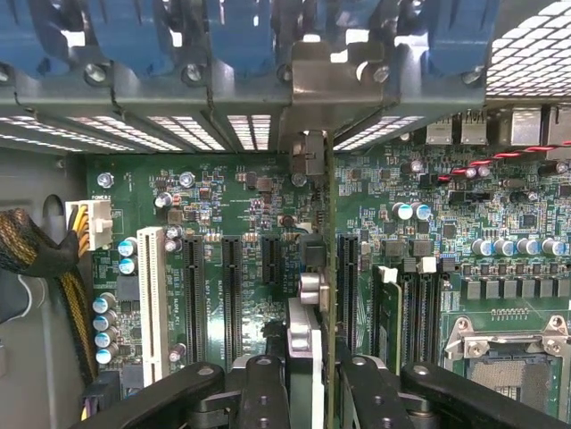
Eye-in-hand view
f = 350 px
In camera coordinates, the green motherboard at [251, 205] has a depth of 19 centimetres.
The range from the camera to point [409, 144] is 19 centimetres.
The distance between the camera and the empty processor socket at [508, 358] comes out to 20 centimetres.
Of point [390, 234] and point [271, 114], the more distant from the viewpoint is point [390, 234].
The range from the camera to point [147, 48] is 6 centimetres.
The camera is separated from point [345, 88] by 8 centimetres.
